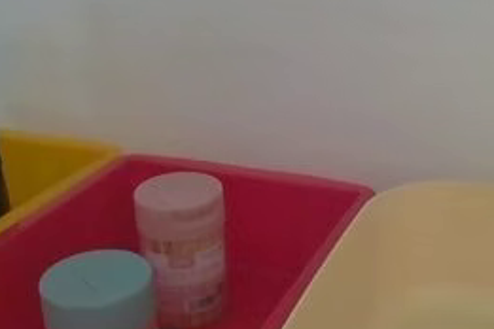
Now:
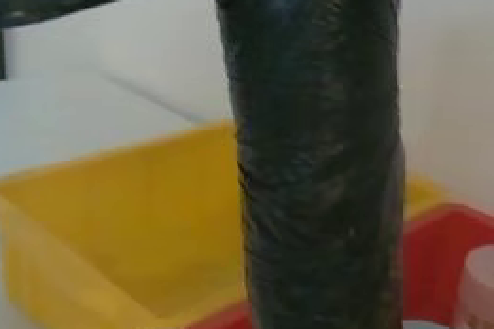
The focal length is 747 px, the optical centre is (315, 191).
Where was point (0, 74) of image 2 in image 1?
out of view
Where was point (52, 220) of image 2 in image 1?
out of view
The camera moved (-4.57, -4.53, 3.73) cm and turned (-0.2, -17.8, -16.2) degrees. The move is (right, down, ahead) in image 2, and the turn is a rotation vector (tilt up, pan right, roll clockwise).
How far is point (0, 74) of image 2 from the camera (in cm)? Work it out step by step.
In image 1: out of view, so can't triangulate
Estimated depth ≈ 95.7 cm
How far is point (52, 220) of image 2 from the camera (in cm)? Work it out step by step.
In image 1: out of view, so can't triangulate
Estimated depth ≈ 45.4 cm
